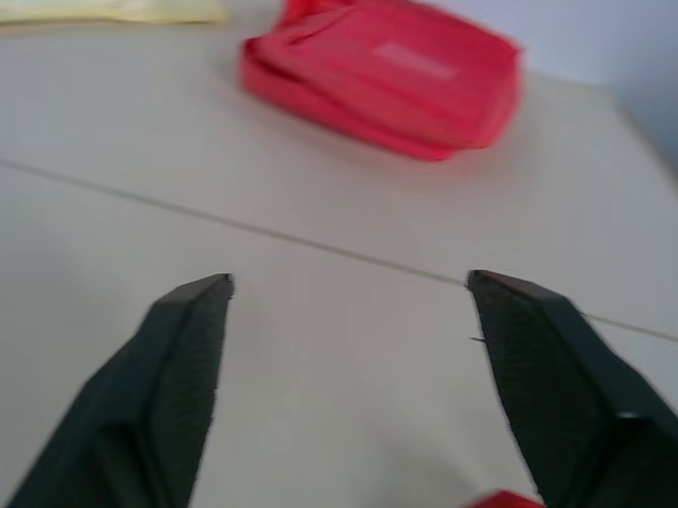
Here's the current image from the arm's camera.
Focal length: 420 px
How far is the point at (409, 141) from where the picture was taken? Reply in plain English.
Close to 333 millimeters.

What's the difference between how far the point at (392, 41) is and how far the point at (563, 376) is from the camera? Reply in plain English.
About 339 millimeters.

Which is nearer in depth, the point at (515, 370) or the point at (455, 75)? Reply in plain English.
The point at (515, 370).

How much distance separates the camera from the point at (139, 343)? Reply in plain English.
Roughly 65 millimeters from the viewpoint.

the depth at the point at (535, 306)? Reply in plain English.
Depth: 74 millimeters.

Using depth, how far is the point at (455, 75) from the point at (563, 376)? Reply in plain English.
It comes to 370 millimeters.

